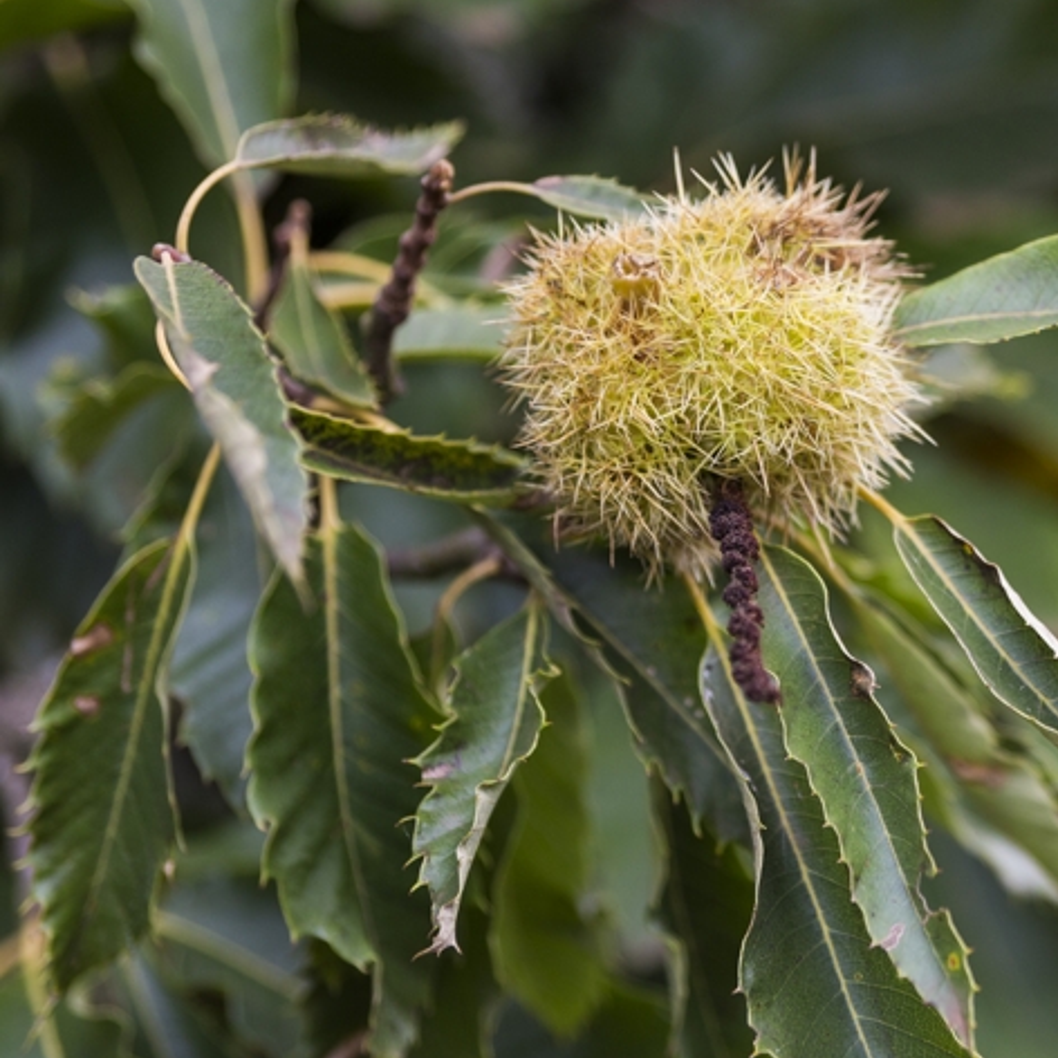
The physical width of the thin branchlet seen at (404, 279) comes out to 0.4 cm.
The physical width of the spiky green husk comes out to 6.0 cm.
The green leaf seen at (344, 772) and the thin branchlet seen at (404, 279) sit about 7.9 cm from each other.
